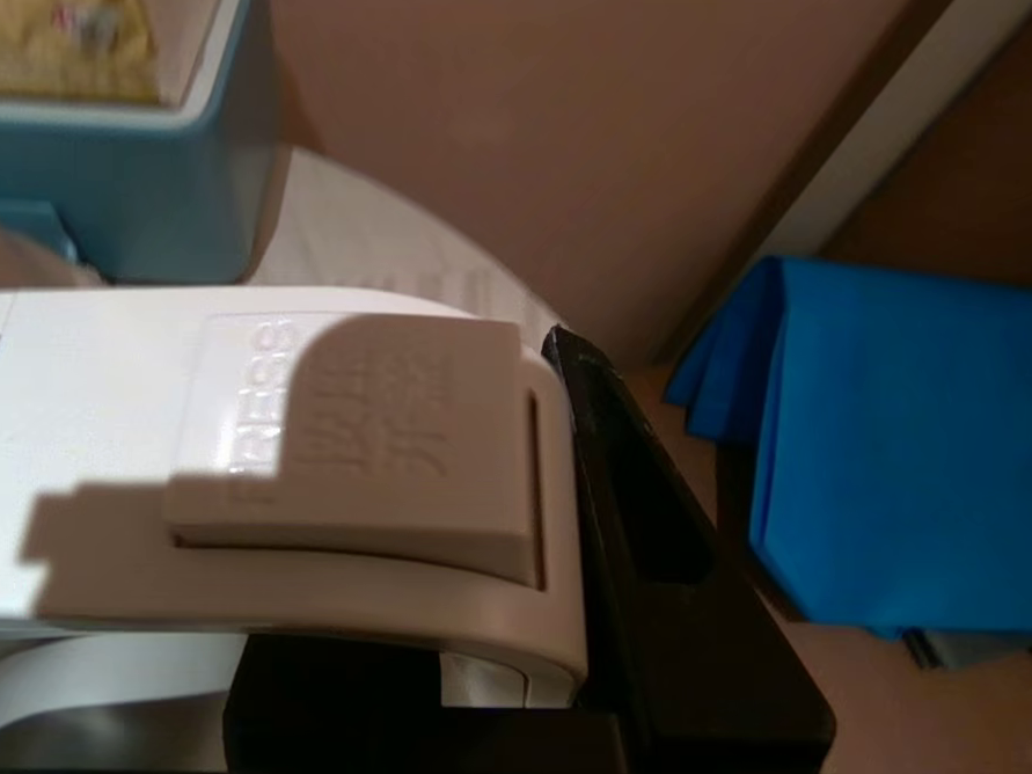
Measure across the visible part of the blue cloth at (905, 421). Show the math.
True span ≈ 25.3 cm
Edge pixels: (876, 632), (926, 275)
Span in the image = √((926 − 876)² + (632 − 275)²) = 360 px
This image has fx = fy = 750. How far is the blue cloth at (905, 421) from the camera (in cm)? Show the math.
Distance = focal length × true span / span in the image = 750 × 25.3 / 360 = 52.7 cm
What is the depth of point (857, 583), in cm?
49.9
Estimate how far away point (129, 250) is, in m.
0.298
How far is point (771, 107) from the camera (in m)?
0.463
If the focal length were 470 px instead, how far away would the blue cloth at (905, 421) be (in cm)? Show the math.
Distance = focal length × true span / span in the image = 470 × 25.3 / 360 = 33.0 cm
